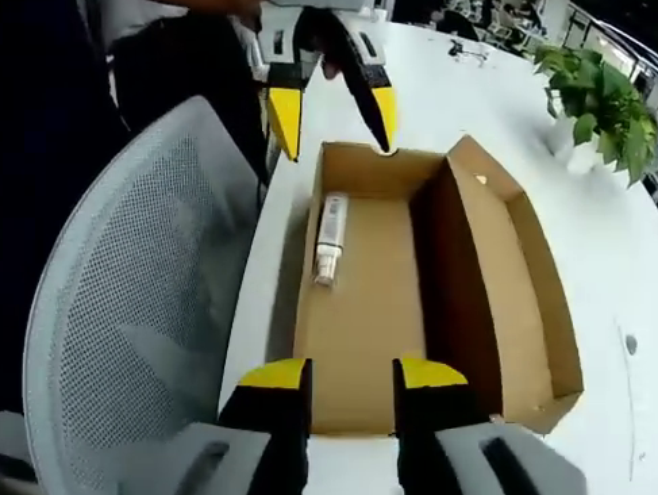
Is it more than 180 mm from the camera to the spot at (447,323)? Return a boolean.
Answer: True
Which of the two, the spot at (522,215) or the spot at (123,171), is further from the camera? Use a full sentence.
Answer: Measured from the camera, the farther of the spot at (522,215) and the spot at (123,171) is the spot at (522,215).
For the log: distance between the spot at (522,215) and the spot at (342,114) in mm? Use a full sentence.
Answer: The distance of the spot at (522,215) from the spot at (342,114) is about 378 mm.
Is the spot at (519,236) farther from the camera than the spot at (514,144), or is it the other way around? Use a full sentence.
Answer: Of the spot at (519,236) and the spot at (514,144), the one with the larger depth is the spot at (514,144).
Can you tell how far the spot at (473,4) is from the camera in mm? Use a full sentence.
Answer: The camera sees the spot at (473,4) at a depth of 3571 mm.
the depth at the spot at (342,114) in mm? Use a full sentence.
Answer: The distance between the lens and the spot at (342,114) is 516 mm.
